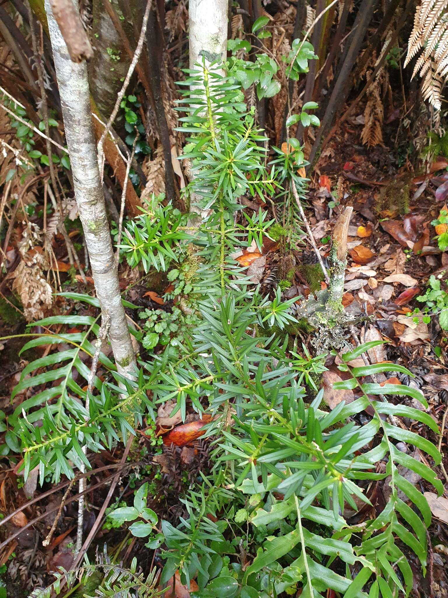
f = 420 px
<question>Estimate, in the real 3D scene, the distance from the reddish dead leaf @ column 186, row 432 to the curled dead frond @ column 373, row 116.</question>
<answer>Close to 0.718 m.</answer>
<question>Tell me how wide the reddish dead leaf @ column 186, row 432 is.</question>
<answer>Just about 0.032 m.</answer>
